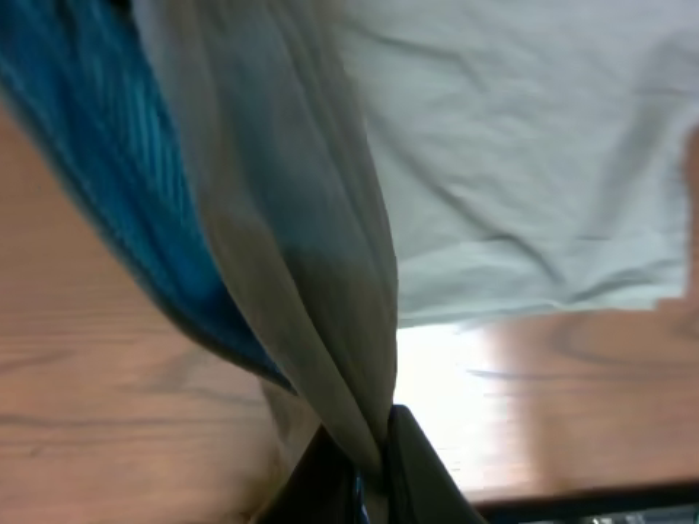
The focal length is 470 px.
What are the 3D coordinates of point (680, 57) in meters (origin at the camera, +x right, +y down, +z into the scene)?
(0.204, -0.126, 0.279)

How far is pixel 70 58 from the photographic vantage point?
0.284m

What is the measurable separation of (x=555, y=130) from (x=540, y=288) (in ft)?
0.366

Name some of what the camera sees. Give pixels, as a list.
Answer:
- tan cloth (324, 277)

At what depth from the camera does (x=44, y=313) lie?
1.169 ft

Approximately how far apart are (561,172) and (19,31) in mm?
342

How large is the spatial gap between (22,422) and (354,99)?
14.45 inches

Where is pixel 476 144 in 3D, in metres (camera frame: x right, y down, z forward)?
(0.083, -0.076, 0.302)

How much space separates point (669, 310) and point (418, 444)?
0.347m

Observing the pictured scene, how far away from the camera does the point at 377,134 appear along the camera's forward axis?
11.90 inches

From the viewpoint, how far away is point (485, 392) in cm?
36.9

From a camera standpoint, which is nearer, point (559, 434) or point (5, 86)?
point (5, 86)

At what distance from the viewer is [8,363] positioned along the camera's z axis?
372 mm

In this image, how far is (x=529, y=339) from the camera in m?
0.351

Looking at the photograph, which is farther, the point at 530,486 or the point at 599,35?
the point at 530,486

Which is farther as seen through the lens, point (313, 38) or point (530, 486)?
point (530, 486)

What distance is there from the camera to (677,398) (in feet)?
1.199

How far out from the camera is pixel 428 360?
36.0 centimetres
